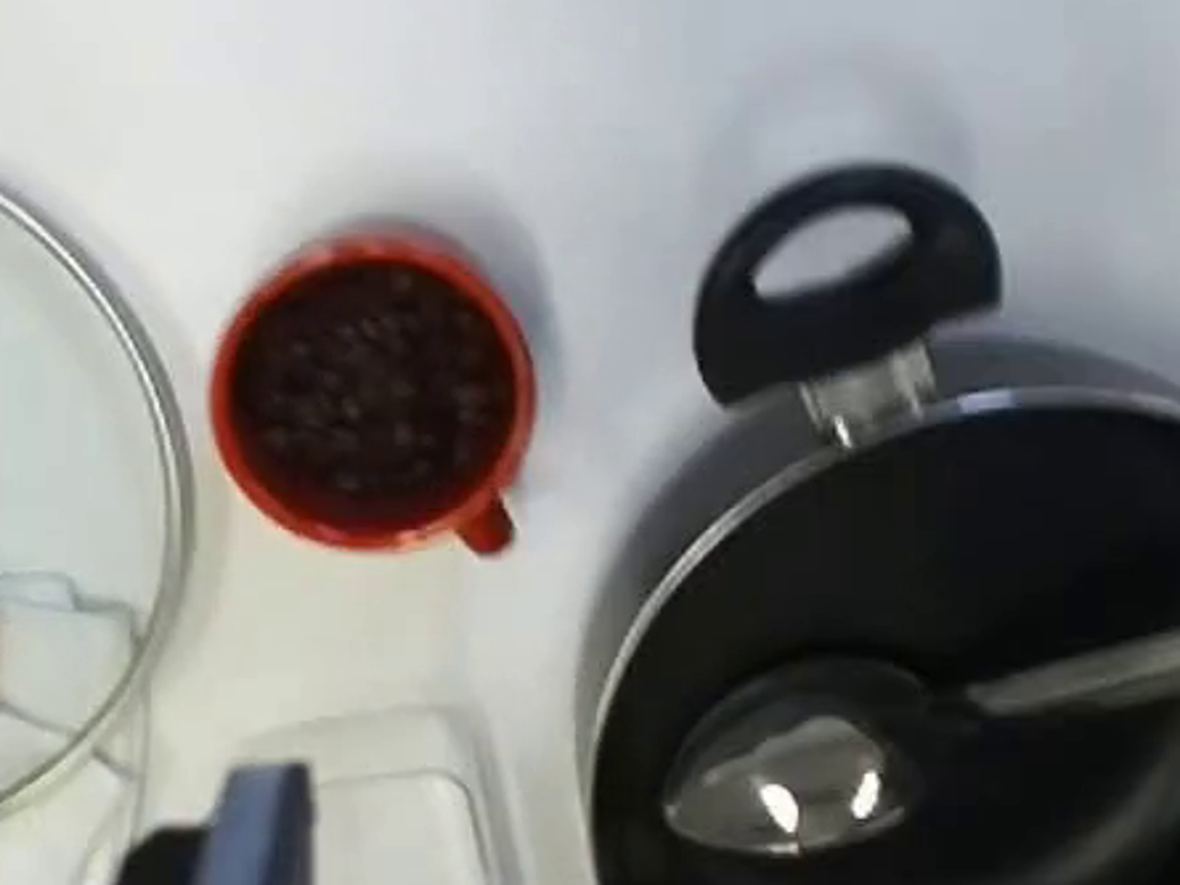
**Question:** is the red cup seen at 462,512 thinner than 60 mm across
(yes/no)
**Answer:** No.

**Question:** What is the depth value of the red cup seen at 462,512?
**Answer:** Roughly 557 mm.

